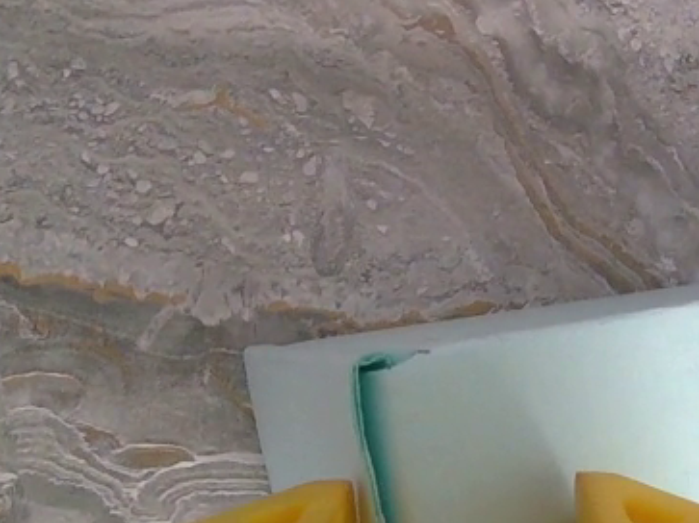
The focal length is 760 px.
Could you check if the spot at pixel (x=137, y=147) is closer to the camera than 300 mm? yes
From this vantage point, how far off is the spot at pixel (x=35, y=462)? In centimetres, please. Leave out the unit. 17.4
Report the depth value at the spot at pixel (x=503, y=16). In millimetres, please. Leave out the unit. 213
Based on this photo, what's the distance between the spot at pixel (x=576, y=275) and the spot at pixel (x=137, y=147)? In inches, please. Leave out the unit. 4.8
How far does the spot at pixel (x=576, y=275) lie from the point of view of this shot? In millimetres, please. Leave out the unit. 210
